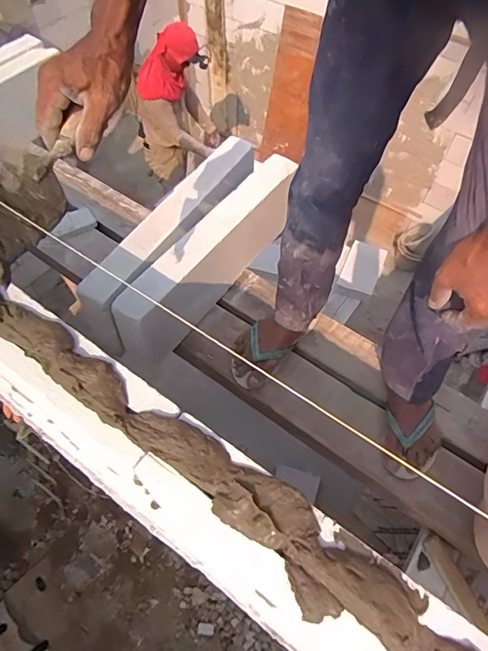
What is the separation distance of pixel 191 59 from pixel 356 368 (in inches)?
80.90

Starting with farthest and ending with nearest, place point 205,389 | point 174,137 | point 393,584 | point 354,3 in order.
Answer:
point 174,137 > point 205,389 > point 354,3 > point 393,584

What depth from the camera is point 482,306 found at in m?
0.519

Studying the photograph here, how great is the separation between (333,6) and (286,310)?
542 millimetres

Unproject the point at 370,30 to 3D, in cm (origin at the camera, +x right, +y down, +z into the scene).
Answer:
(14.6, -34.0, 51.2)

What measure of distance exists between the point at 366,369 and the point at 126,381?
0.682m

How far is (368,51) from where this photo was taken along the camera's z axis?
0.525 meters

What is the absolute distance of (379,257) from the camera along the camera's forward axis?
8.153 feet

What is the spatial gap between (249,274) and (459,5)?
0.720 m

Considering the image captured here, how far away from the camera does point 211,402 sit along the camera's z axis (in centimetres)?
233.0

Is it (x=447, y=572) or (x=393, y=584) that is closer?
(x=393, y=584)

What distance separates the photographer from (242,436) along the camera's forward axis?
7.995 ft

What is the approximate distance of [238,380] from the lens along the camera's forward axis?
95.7cm

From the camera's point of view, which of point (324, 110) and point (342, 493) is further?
point (342, 493)

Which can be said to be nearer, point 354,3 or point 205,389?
point 354,3

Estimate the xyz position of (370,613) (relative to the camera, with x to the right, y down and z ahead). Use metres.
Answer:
(0.097, 0.221, 0.341)

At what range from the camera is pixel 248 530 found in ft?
1.234

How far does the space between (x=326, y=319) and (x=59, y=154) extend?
0.732m

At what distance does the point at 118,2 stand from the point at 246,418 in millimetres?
2195

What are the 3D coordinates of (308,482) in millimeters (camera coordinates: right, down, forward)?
(357, 867, 2456)

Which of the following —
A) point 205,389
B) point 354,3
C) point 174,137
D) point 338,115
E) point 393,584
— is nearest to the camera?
point 393,584

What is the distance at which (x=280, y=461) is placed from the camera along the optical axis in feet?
8.042

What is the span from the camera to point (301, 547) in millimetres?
368
